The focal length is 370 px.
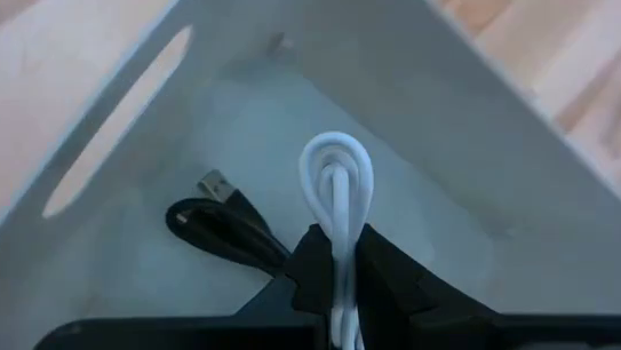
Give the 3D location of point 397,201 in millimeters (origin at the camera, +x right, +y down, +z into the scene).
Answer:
(45, 14, 193)

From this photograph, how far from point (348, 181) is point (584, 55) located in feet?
0.778

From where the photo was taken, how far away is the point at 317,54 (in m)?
0.168

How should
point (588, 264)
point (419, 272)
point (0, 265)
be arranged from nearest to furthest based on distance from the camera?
point (419, 272), point (0, 265), point (588, 264)

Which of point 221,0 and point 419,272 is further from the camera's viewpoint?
point 221,0

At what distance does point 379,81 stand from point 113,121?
117mm

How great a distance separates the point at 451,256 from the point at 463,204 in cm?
3.0

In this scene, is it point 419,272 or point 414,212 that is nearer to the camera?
point 419,272

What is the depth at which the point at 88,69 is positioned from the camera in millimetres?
155

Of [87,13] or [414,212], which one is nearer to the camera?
[87,13]

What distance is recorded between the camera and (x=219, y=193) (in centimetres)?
16.1

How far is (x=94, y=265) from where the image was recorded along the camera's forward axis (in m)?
0.153

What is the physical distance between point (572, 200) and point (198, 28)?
7.16 inches

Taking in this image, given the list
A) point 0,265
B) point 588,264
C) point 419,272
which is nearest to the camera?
point 419,272

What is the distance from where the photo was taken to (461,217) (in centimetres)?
20.6

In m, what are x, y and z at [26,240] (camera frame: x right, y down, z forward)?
(-0.116, 0.027, 0.149)

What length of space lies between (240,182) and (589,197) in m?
0.148

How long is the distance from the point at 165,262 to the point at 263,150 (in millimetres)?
66

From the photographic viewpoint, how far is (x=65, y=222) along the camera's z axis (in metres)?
0.152

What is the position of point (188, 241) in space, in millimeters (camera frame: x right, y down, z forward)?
(-52, 29, 157)

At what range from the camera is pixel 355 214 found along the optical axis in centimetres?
10.2

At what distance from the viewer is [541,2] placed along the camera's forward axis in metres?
0.232

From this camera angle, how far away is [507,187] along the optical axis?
173mm
